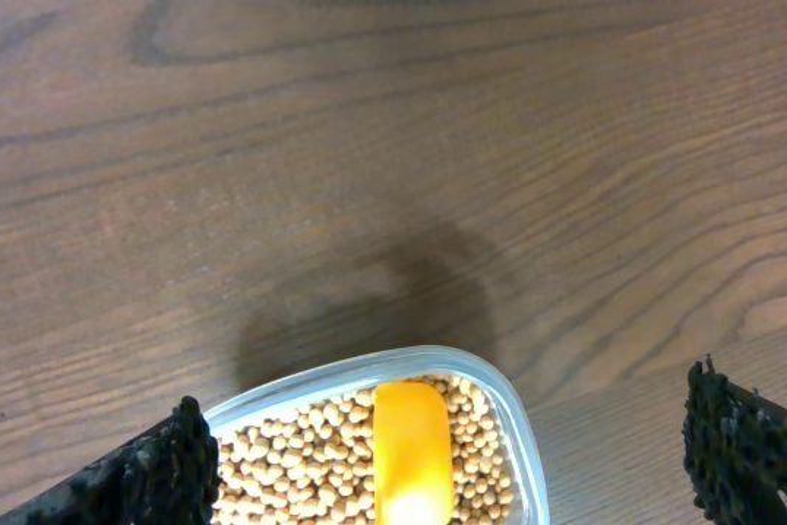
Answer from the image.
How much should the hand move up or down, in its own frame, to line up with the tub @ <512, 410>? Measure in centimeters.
For the arm to point straight at the tub @ <512, 410>, its up/down shift in the gripper frame is 7.3 centimeters down.
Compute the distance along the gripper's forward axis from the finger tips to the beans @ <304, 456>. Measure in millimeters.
83 millimeters from the fingertips.
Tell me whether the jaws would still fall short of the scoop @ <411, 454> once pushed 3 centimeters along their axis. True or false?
True
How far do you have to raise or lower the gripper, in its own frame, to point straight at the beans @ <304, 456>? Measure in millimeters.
The up/down offset of the beans @ <304, 456> from the tool axis, in gripper coordinates, is 96 millimeters down.
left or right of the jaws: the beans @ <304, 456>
For the beans @ <304, 456>, it's left.
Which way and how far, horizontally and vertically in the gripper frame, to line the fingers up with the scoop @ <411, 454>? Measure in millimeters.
Shift 8 millimeters to the left and 73 millimeters down.
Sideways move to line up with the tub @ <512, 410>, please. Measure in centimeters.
Looks like 3.5 centimeters to the right.
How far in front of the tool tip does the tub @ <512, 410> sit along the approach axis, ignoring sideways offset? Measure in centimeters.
The tub @ <512, 410>: 8.8 centimeters.
